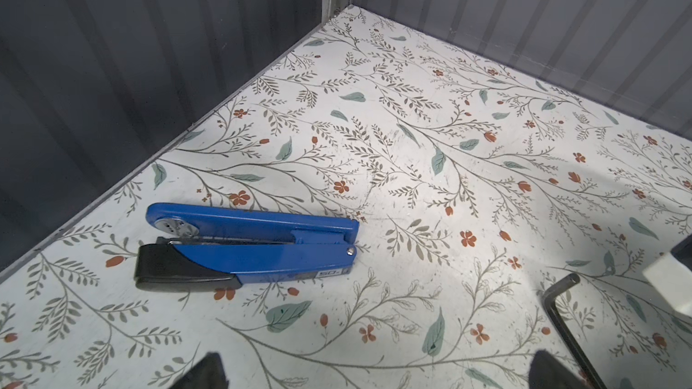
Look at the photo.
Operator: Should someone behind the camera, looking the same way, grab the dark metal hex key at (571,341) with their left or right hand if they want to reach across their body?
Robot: Left.
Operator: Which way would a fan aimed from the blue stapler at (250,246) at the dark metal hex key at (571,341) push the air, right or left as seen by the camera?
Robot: Right.
